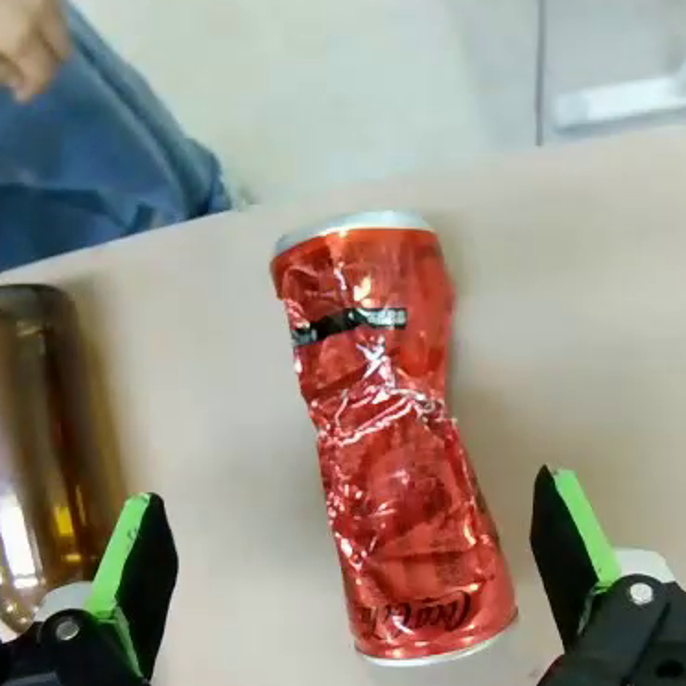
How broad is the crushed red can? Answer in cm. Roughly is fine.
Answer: 4
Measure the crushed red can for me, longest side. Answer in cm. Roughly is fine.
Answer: 12
